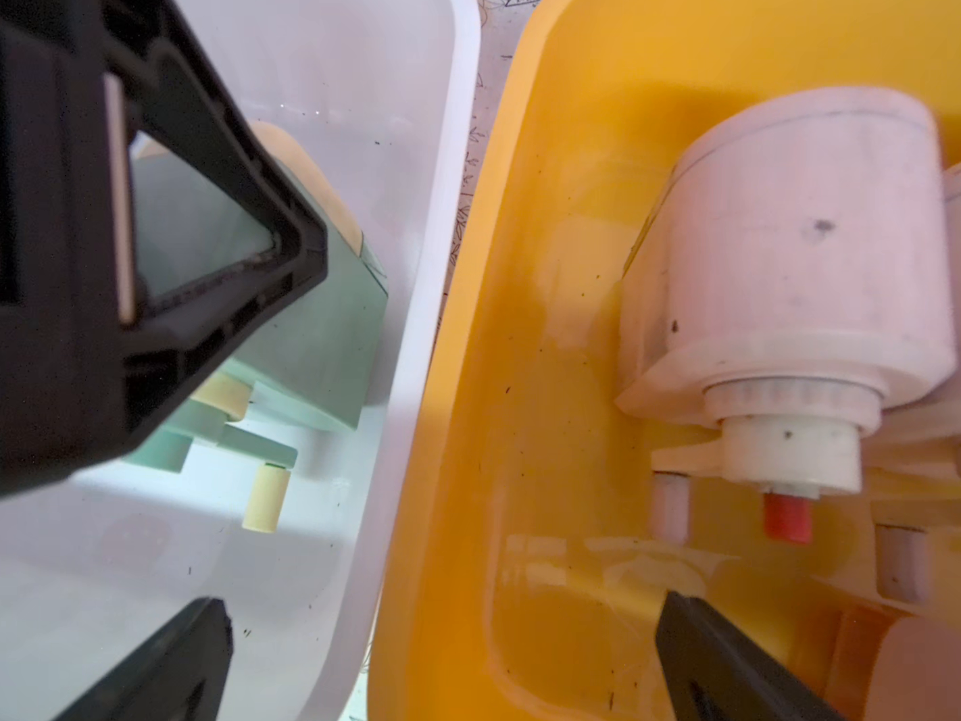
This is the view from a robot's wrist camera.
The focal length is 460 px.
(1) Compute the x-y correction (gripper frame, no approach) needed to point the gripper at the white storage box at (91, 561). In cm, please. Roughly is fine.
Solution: Move the gripper 14 centimeters to the left and 5 centimeters down.
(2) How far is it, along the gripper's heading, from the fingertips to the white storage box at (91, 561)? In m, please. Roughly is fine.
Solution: About 0.06 meters, forward only.
